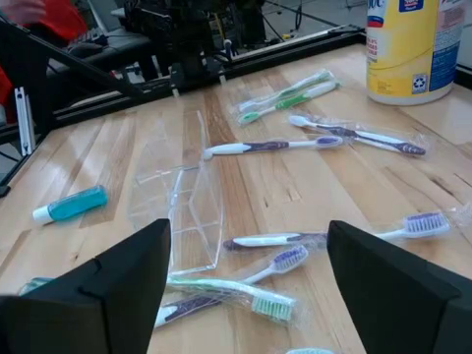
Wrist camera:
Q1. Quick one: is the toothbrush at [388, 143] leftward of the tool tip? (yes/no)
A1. No

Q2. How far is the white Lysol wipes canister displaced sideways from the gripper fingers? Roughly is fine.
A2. Right: 9 inches

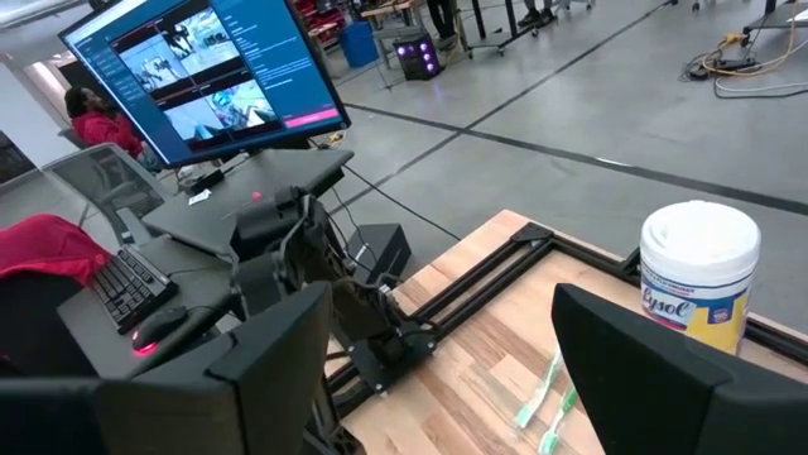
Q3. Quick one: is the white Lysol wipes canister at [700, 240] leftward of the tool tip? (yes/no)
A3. No

